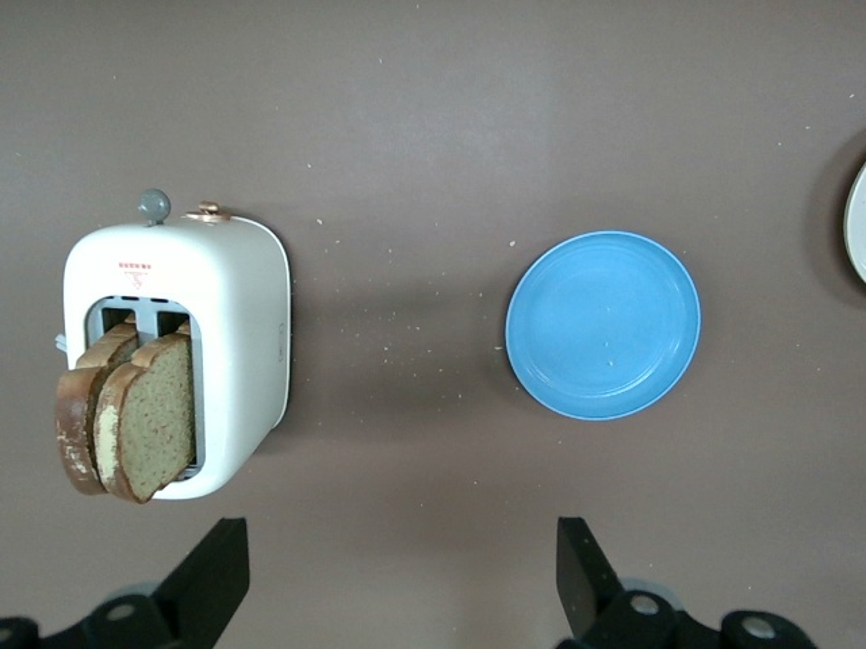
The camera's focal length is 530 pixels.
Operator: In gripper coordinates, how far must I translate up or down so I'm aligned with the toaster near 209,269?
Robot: Up 8.7 centimeters
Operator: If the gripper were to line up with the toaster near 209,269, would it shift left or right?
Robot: Left
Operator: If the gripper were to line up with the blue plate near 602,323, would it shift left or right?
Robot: Right
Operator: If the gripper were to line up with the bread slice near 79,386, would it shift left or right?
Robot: Left
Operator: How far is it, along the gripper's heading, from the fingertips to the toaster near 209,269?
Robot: 23.1 centimeters
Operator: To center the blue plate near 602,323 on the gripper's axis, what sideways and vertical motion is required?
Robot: Right 18.3 centimeters, up 3.5 centimeters
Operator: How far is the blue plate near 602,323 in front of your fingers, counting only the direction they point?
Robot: 38.9 centimeters
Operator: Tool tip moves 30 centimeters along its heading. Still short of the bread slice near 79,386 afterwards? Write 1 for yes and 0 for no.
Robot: 0
